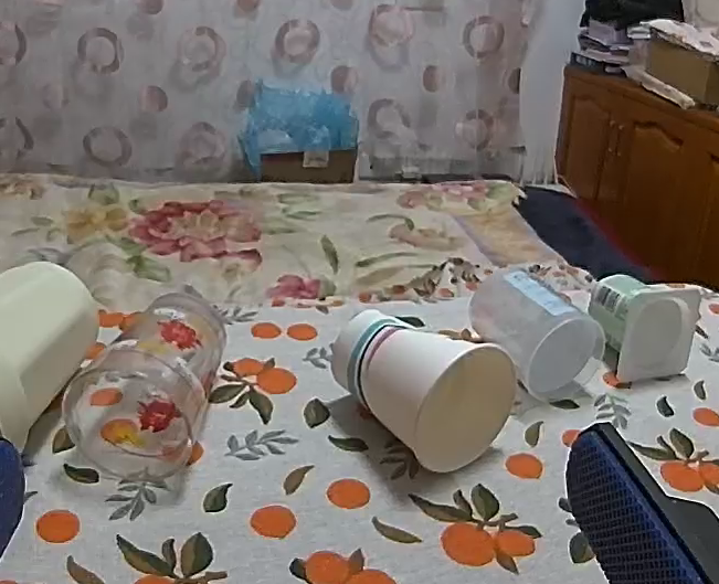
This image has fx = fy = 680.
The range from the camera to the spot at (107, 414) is 33.4cm.
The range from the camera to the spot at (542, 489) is 33.7cm.
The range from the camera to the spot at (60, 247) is 115.8cm.
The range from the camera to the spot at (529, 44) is 229.8cm.
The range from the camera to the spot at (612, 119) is 212.6cm.
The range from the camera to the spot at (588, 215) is 151.3cm.
